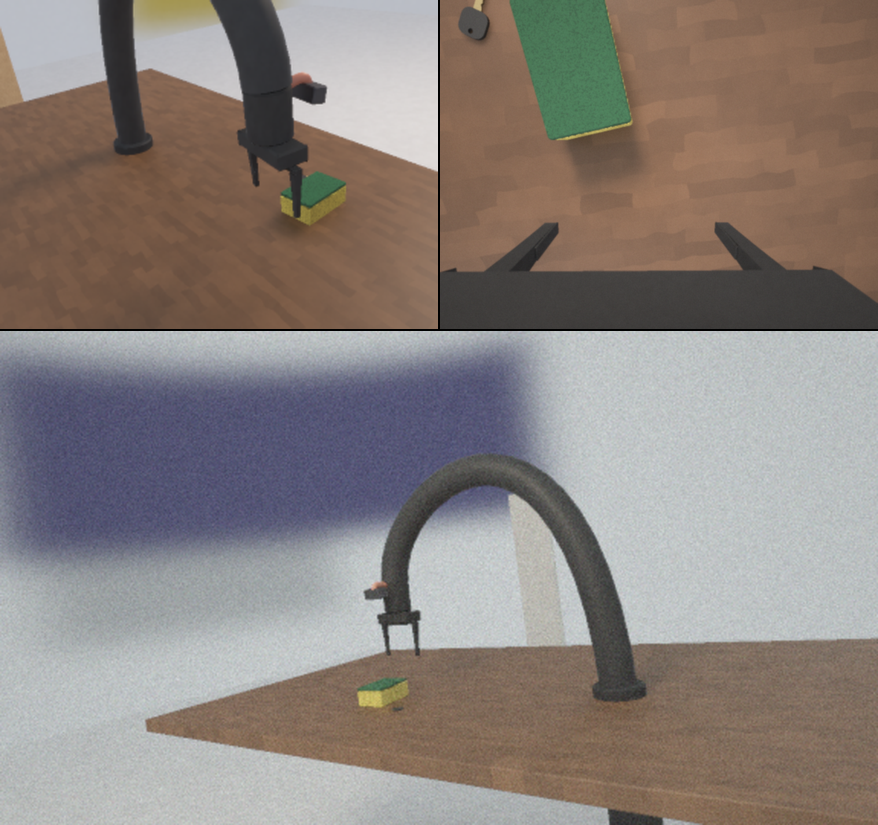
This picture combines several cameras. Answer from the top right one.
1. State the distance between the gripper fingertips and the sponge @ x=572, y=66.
11.6 centimetres
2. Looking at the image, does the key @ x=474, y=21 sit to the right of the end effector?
No
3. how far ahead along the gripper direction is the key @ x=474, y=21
7.9 centimetres
